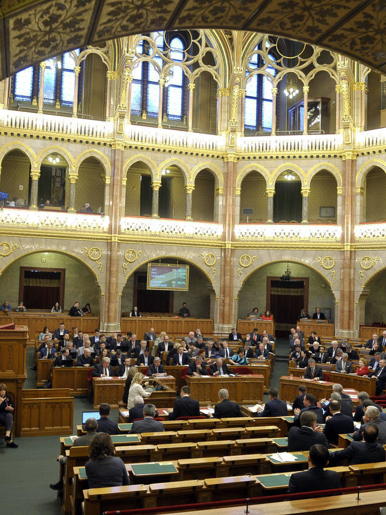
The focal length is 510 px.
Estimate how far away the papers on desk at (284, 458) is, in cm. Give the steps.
Opposite edges: (269, 458), (296, 456)
Physical size ≈ 34.7 cm
Size in pixels = √((296 - 269)² + (458 - 456)²) = 27 px
Distance from the camera = focal length · physical size / size in pixels = 510 · 34.7 / 27 = 655.4 cm
